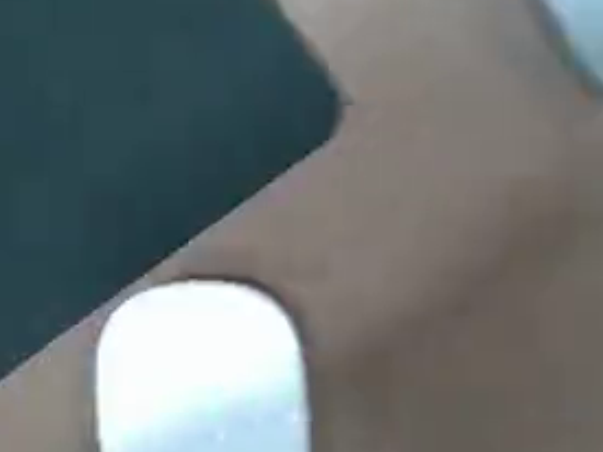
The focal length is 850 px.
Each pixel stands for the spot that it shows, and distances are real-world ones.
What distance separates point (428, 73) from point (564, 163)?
1.67 inches

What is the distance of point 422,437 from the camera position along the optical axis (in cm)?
24.5

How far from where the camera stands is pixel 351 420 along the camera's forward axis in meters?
0.245

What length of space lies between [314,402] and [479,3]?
118 millimetres

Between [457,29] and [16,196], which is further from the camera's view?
[16,196]

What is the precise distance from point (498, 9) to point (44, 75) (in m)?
0.118

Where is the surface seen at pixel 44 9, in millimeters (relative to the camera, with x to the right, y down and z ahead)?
(-66, -55, 223)

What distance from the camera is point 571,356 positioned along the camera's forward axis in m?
0.234

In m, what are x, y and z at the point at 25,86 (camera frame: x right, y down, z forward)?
(-0.074, -0.037, 0.229)

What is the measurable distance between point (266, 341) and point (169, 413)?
0.036 metres

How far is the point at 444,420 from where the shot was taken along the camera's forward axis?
24.3cm

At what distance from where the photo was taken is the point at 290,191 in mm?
230

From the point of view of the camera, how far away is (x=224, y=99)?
225mm

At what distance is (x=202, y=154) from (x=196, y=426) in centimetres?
7.5

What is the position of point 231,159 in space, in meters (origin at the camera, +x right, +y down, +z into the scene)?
(-0.019, -0.017, 0.229)

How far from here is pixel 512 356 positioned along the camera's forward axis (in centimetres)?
23.6

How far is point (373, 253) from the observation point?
0.232 metres

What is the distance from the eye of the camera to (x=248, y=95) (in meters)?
0.224

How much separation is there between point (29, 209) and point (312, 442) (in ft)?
0.346
